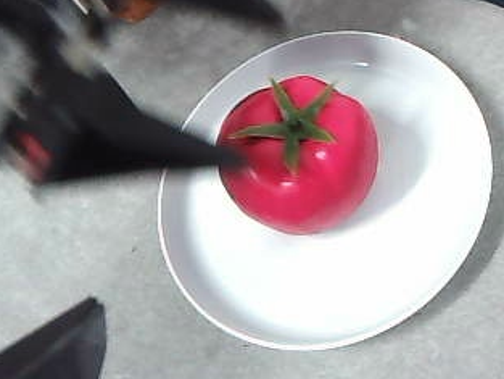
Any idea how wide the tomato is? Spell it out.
Three inches

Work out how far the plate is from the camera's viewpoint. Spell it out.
Fifteen inches

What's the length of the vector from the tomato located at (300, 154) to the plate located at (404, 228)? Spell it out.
Three inches

